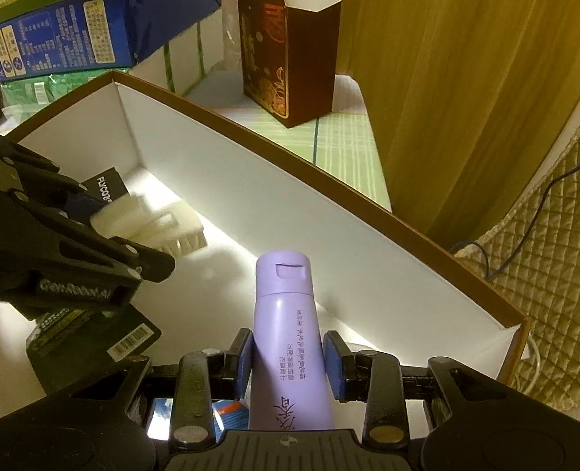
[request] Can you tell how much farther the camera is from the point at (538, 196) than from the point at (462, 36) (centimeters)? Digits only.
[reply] 15.2
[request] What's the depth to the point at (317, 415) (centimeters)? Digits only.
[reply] 10.2
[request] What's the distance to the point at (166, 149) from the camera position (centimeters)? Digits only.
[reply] 26.2
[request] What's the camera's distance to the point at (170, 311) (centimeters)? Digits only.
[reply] 23.6
